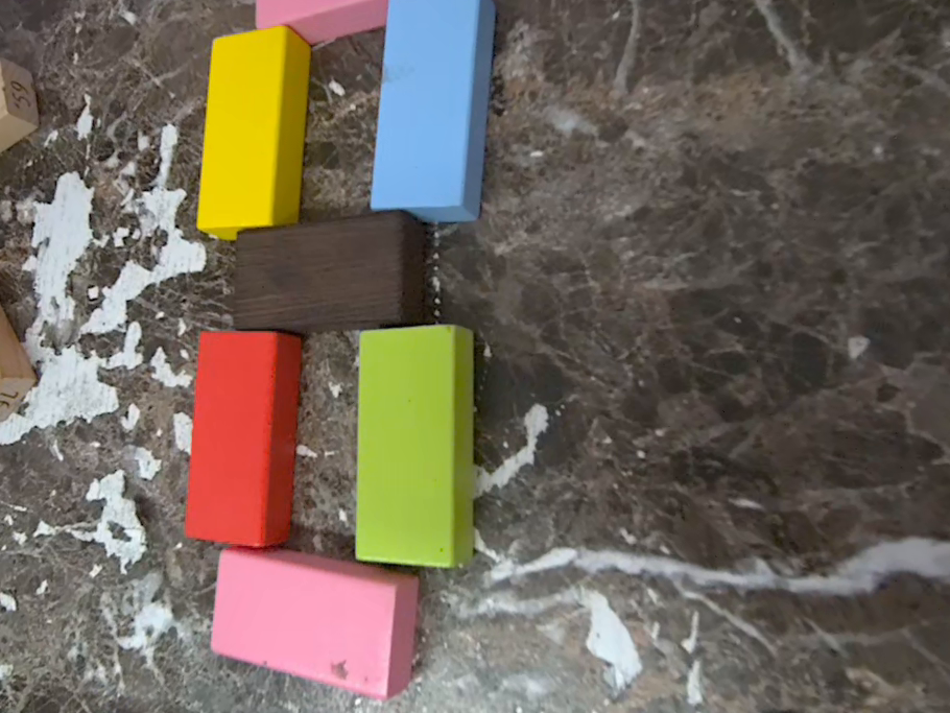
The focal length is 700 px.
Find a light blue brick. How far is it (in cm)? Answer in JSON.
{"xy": [433, 51], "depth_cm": 19.7}
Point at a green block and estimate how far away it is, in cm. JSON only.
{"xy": [412, 486], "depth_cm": 18.9}
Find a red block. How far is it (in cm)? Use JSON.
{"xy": [245, 382], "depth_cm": 21.5}
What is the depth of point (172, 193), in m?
0.254
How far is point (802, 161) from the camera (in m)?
0.171
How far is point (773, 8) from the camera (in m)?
0.177
